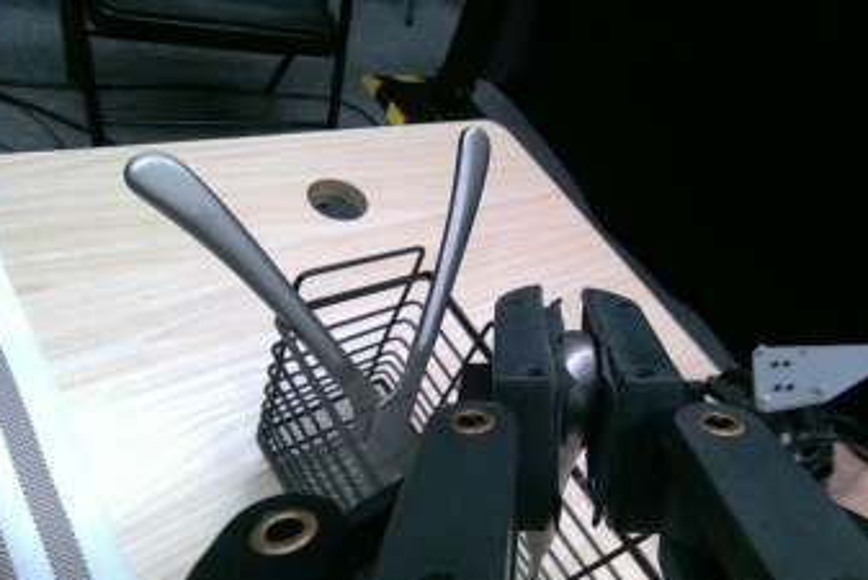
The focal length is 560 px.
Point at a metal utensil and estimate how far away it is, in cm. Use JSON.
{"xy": [158, 176], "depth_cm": 18.2}
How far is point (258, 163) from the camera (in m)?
0.45
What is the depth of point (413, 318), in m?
0.41
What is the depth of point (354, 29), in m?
1.84
